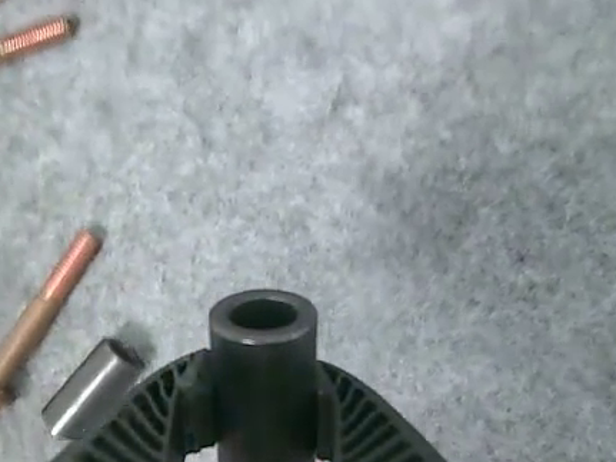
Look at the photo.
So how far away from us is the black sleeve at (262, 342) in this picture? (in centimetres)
approx. 11.1 cm
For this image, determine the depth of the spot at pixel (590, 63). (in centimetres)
approx. 21.8 cm
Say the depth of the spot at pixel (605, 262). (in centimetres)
approx. 20.5 cm
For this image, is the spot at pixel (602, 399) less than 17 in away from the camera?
yep
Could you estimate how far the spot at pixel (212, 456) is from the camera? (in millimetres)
approx. 219 mm
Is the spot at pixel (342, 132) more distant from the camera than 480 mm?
nope
